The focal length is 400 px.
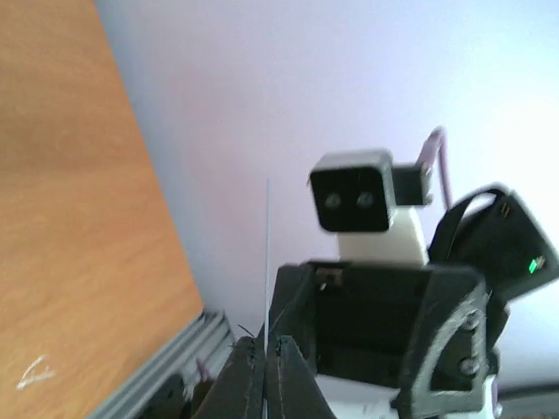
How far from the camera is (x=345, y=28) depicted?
67.4 centimetres

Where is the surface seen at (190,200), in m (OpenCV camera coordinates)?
(-0.176, -0.018, 0.776)

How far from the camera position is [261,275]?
0.78m

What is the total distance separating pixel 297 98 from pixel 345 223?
1.712ft

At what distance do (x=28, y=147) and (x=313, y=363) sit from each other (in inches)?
17.54

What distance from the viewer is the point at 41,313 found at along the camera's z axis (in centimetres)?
42.2

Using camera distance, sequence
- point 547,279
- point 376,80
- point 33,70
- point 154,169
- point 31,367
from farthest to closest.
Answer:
point 154,169, point 376,80, point 33,70, point 31,367, point 547,279

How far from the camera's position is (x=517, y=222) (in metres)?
0.26

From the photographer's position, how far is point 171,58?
2.434 ft

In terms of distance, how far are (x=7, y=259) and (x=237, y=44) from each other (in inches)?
20.23

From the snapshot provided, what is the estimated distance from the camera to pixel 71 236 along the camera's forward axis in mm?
497

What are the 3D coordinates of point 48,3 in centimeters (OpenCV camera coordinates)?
(-35.7, -31.8, 59.7)

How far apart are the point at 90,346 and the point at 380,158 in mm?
432

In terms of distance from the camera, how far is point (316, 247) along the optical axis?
74.6 cm

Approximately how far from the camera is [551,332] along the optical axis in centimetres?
68.7

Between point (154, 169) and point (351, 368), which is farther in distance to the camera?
point (154, 169)

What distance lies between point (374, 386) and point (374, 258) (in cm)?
7.1

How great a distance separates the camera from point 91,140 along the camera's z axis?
0.59 m

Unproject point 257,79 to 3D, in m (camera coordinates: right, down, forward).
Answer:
(-0.040, -0.235, 0.716)

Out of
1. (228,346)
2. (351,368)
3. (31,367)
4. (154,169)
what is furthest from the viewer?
(228,346)

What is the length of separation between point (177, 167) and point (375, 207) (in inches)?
24.18

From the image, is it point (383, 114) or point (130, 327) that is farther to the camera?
point (383, 114)
